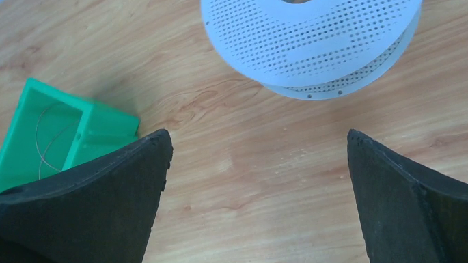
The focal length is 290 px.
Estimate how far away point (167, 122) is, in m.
0.356
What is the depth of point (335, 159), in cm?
27.8
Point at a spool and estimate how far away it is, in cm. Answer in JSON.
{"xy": [315, 47], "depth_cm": 23.2}
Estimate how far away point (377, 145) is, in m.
0.113
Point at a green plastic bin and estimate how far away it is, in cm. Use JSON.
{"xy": [86, 129], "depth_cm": 29.3}
